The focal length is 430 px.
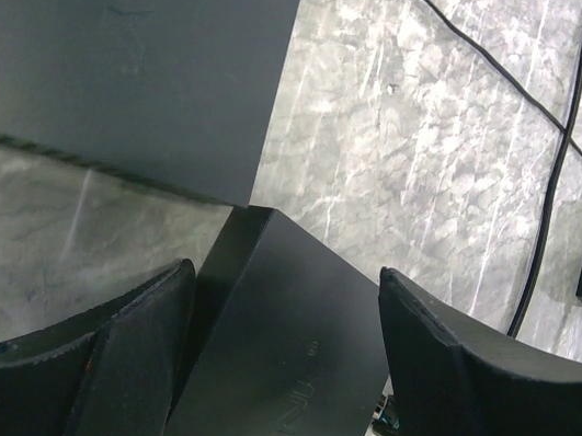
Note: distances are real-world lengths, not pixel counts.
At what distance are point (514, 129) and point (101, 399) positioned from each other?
0.32 m

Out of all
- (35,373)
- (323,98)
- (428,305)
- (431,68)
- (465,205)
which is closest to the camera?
(35,373)

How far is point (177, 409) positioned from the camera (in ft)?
0.41

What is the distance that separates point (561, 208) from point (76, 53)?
1.342ft

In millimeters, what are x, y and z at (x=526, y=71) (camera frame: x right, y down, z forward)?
(175, -109, 313)

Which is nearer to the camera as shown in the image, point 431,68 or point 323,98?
point 323,98

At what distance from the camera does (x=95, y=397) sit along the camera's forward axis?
0.08 metres

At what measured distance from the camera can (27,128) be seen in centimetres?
9.8

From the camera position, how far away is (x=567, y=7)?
1.148 feet

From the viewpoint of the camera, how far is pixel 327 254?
0.533ft

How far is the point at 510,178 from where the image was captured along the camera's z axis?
1.016ft

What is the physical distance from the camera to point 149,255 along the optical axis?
5.70 inches

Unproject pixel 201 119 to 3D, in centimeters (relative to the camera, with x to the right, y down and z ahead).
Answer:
(-2.6, -2.8, 12.4)

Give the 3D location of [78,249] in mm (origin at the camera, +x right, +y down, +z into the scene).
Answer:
(-64, 9, 131)

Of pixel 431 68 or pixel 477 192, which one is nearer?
pixel 431 68

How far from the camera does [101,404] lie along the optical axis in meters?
0.08

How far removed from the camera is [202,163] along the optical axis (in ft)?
0.41

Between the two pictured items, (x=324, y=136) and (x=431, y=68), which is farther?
(x=431, y=68)

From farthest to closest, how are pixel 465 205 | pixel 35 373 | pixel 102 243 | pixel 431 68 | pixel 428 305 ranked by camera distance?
pixel 465 205, pixel 431 68, pixel 102 243, pixel 428 305, pixel 35 373

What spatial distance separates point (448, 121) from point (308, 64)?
0.366 feet

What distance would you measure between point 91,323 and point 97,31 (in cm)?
6.9

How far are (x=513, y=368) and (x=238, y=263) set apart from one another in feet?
0.31

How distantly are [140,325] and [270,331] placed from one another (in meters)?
0.06
